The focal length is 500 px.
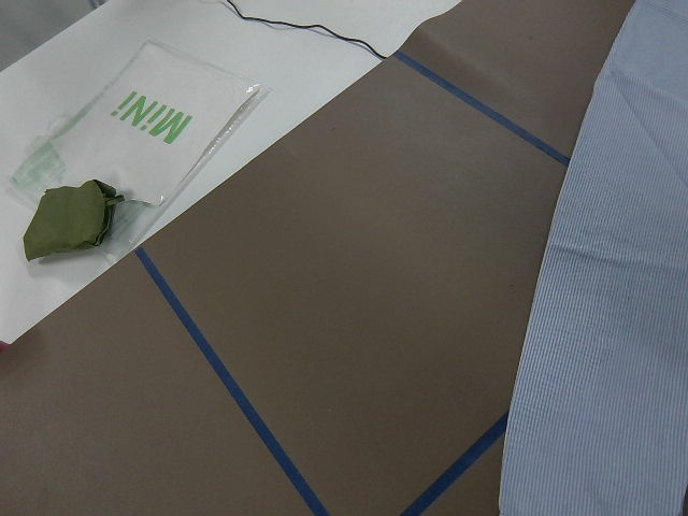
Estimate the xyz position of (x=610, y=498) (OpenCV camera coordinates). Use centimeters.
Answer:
(19.9, 17.8, 37.3)

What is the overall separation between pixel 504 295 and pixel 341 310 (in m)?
0.155

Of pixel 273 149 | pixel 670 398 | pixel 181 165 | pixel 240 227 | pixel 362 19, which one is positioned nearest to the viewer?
pixel 670 398

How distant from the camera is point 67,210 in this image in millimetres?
718

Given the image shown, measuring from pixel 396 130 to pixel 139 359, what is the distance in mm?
375

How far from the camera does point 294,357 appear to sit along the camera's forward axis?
18.74 inches

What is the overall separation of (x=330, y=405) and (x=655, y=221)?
0.346m

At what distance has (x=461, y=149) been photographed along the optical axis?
21.68 inches

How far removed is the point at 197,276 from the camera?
21.32 inches

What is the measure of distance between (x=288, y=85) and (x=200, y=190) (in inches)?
9.00

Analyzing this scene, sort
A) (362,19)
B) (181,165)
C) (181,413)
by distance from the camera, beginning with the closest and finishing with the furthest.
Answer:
(181,413), (181,165), (362,19)

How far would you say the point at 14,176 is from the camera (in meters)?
0.827

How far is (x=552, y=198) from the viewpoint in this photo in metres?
0.501

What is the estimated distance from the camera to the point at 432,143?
0.562m

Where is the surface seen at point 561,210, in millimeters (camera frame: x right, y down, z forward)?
(213, -50, 492)

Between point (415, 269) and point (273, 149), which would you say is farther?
point (273, 149)

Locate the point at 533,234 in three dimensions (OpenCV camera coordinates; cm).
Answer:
(18.4, -2.5, 48.7)

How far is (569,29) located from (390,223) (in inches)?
13.23

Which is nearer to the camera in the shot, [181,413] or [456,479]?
[456,479]

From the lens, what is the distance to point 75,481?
0.462 m

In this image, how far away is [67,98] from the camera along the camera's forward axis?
0.900 meters

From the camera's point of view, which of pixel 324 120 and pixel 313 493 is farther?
pixel 324 120

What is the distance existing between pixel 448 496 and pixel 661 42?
542 mm
